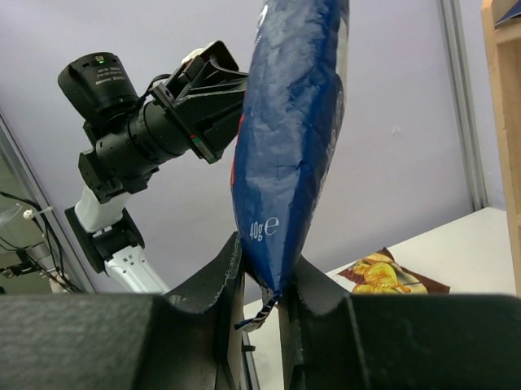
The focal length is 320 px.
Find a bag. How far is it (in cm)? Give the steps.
Position in the image: (294, 101)
Endpoints: (235, 154), (327, 170)
Apparent size = √((327 - 235)² + (170 - 154)²) = 93 px
True size ≈ 3.1 cm
Distance from the camera = focal length · true size / apparent size = 320 · 3.1 / 93 = 10.7 cm
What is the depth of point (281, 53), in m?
0.10
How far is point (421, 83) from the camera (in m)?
0.79
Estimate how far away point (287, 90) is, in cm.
10.0
